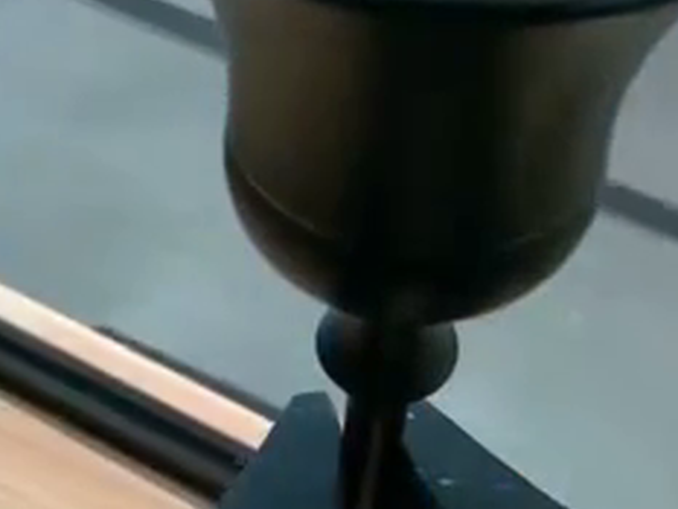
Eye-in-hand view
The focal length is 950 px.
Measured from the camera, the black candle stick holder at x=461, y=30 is 0.2 ft away.
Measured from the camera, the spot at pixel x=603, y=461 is 4.4 ft away.
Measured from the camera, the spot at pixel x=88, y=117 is 5.5 ft away.
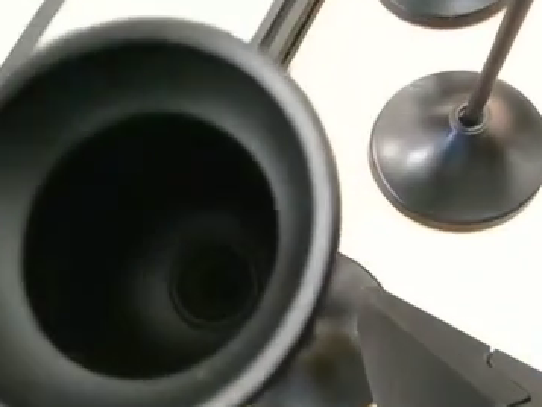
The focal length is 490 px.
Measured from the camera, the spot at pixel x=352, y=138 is 0.7 ft away.
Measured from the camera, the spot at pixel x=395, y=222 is 0.7 ft away.
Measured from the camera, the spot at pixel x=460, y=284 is 0.6 ft away.
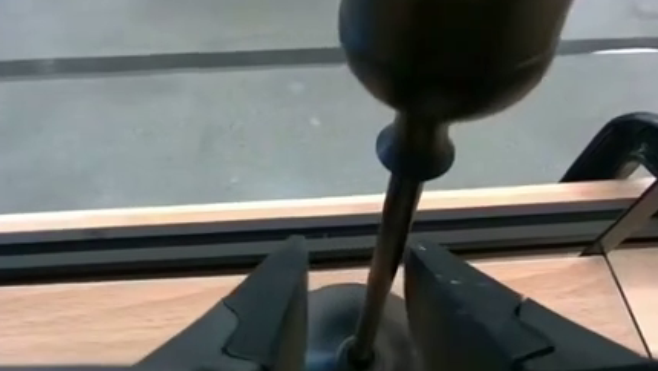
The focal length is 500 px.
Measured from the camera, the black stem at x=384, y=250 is 0.3 ft away.
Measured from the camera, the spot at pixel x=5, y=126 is 4.6 ft away.
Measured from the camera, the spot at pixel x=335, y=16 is 5.6 ft away.
